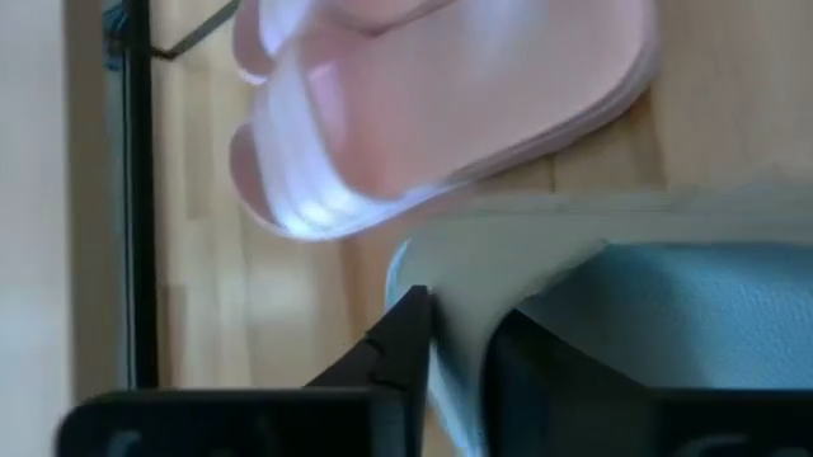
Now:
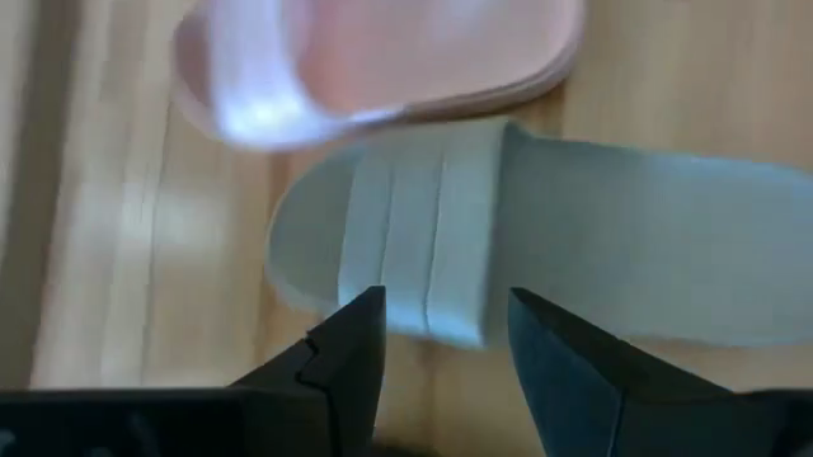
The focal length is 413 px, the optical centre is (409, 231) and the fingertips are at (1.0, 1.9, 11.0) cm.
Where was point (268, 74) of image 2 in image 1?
[313, 176]
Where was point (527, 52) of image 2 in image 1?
[593, 68]
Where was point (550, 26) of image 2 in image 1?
[616, 36]
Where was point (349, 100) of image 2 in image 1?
[395, 181]
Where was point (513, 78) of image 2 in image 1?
[579, 107]
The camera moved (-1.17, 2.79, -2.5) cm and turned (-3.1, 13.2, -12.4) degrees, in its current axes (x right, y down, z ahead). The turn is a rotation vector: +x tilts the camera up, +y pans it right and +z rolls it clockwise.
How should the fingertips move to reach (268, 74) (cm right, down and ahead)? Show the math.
Match in image 1: (313, 176)
Lens distortion: small
Corrected for the turn = (313, 176) rotated by (3.1, -13.2, 12.4) degrees = (223, 115)
Parallax in x = 223 − 268 = -45 px
Pixels from centre = 223 − 409 = -186 px
Depth = (focal length × move right − pixels from centre × move ahead) / parallax = (413 × (-1.17) − (-186) × (-2.5)) / (-45) = (-483.21 − 465) / (-45) = -948.21 / (-45) = 21.1 cm
Right of the camera = (x − centre x) × depth / focal length = (268 − 409) × 21.1 / 413 = -7.2 cm
Down from the camera = (y − centre y) × depth / focal length = (74 − 231) × 21.1 / 413 = -8.0 cm
From the fingertips = (right, down, depth) − fingertips = (-7.2, -8.0, 21.1) − (1.0, 1.9, 11.0) = (-8.2, -9.9, 10.1) cm
Between the fingers? no
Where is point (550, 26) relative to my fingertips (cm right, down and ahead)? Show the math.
Match in image 1: (616, 36)
Lens distortion: small
Corrected for the turn = (616, 36) rotated by (3.1, -13.2, 12.4) degrees = (547, 64)
Parallax in y = 64 − 26 = 38 px
Pixels from centre = 64 − 231 = -167 px
Depth = (focal length × move down − pixels from centre × move ahead) / parallax = (413 × 2.79 − (-167) × (-2.5)) / 38 = (1152.27 − 417.5) / 38 = 734.77 / 38 = 19.3 cm
Right of the camera ≈ 6.7 cm
Down from the camera ≈ -9.7 cm
From the fingertips = (right, down, depth) − fingertips = (6.7, -9.7, 19.3) − (1.0, 1.9, 11.0) = (5.7, -11.6, 8.3) cm
Between the fingers? no
